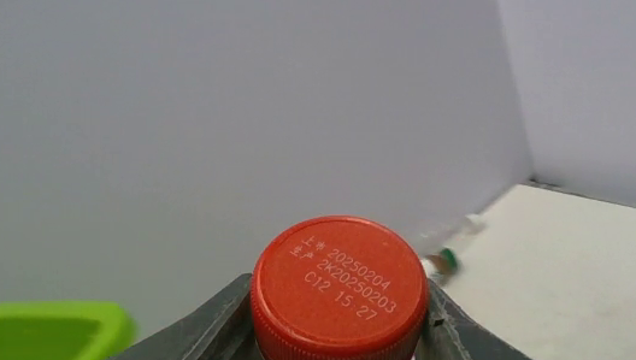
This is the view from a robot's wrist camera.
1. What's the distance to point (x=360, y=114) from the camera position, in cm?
80.8 cm
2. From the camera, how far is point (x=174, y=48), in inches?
26.1 in
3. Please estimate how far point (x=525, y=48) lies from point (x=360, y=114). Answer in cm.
34.1 cm
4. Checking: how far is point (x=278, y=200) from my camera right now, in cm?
76.4 cm
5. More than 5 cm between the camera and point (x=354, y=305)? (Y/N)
Y
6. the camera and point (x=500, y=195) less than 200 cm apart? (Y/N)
Y
